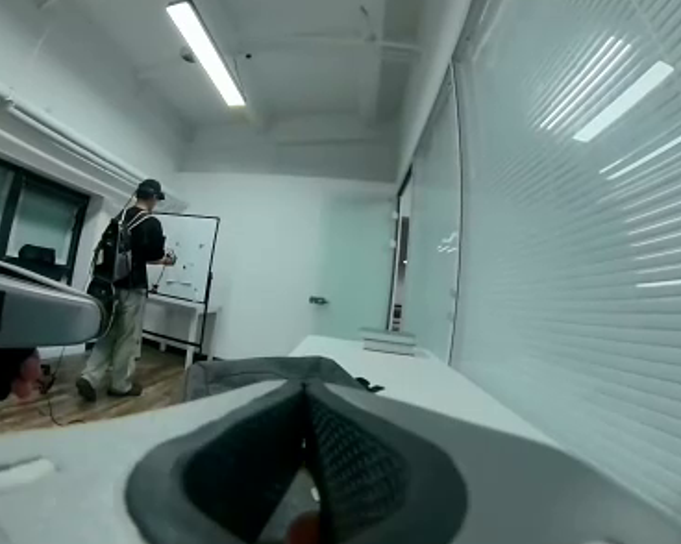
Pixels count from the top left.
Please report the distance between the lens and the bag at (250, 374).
Approx. 490 millimetres.
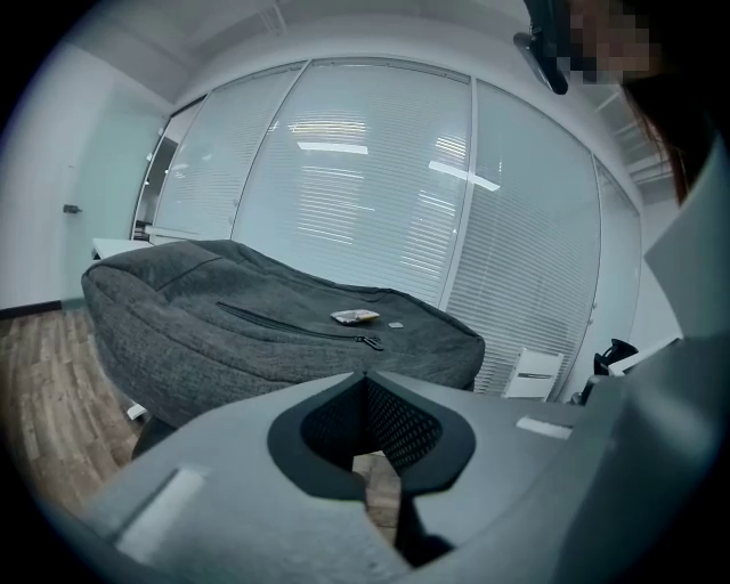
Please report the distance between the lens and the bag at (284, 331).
Approx. 144 millimetres.
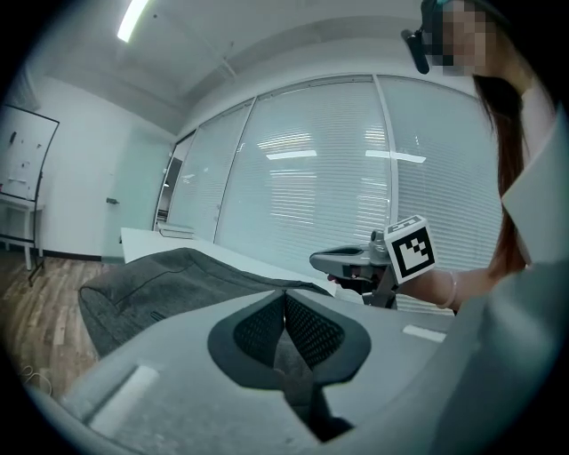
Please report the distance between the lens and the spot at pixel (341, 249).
Approx. 242 millimetres.
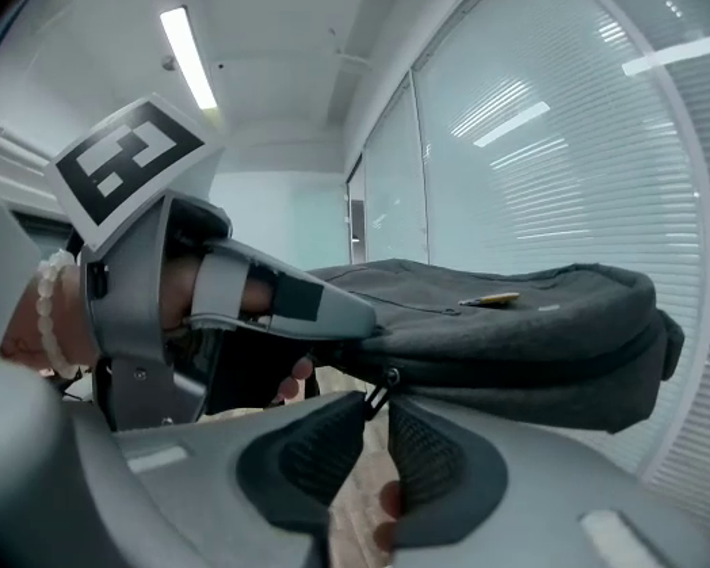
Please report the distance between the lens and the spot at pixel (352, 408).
Approx. 88 millimetres.
